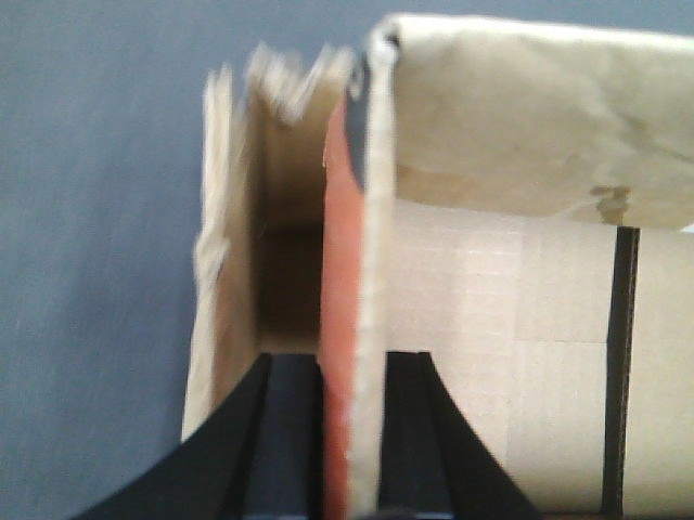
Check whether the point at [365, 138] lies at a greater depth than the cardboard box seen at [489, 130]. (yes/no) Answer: No
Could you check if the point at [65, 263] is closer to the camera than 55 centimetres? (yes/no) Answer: Yes
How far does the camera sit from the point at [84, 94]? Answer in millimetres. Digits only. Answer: 427
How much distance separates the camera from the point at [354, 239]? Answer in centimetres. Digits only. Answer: 9.7
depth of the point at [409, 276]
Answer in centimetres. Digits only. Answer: 27.8
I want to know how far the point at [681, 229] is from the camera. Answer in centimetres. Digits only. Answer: 28.4
